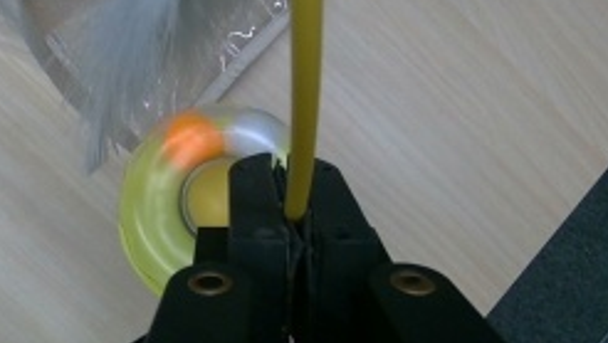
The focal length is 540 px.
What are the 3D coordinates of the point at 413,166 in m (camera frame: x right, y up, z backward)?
(0.079, 0.004, -0.407)

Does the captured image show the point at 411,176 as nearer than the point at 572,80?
Yes

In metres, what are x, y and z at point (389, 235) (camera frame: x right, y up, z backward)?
(0.060, -0.046, -0.400)

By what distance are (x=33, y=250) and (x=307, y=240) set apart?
1.024 feet

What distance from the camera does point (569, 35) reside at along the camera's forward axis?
0.443 m

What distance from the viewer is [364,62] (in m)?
0.401

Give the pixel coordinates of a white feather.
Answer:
(134, 30)

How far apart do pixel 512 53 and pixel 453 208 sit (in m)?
0.128

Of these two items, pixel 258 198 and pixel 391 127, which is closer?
pixel 258 198

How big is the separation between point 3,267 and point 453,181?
0.322 m

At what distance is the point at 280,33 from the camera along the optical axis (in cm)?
38.1

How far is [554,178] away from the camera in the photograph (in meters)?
0.434

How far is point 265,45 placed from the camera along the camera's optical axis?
1.219 feet

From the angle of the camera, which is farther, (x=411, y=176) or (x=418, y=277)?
(x=411, y=176)

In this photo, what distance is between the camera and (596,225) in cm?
120.8

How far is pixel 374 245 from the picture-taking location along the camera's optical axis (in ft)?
0.271

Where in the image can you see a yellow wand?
(302, 30)

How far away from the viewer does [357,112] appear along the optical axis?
0.398 m
